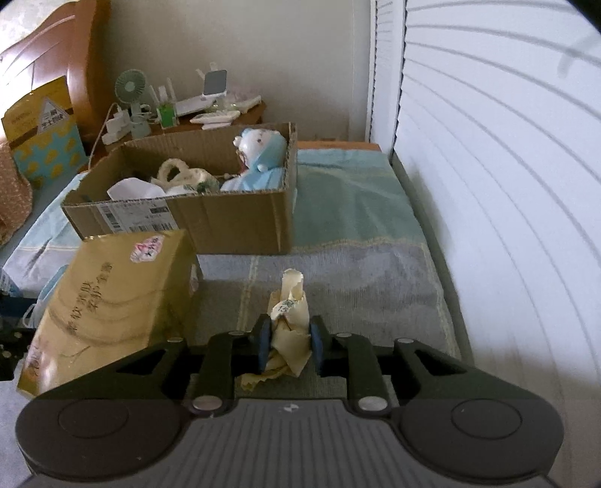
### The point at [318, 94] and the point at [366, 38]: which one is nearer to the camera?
The point at [366, 38]

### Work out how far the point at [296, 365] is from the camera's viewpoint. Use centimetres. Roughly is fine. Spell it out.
Thirteen centimetres

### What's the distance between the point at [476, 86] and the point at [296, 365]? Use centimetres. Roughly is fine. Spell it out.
Twenty-three centimetres

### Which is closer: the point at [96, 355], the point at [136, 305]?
The point at [96, 355]

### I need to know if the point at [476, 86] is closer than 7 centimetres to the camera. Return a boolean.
False

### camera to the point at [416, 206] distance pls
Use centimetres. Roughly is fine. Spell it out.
Thirty-one centimetres

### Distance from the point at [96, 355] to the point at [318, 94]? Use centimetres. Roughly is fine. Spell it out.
Ninety centimetres

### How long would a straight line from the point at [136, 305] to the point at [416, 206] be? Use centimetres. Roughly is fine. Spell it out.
Thirty centimetres

